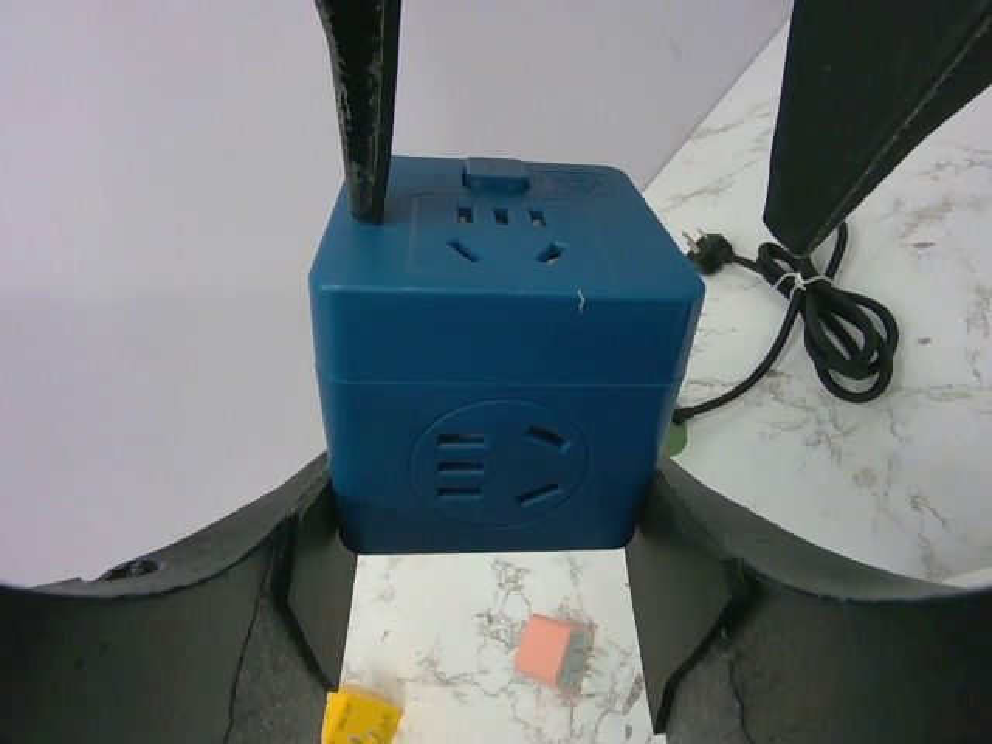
the depth at the black plug at (706, 250)?
[1] 21.0 inches
[2] 44.7 inches
[3] 30.7 inches
[4] 65.2 inches
[1] 21.0 inches
How wide do my fingers need to spread to hold the cube at (496, 374)?
[1] 1.1 inches
[2] 0.6 inches
[3] 2.2 inches
[3] 2.2 inches
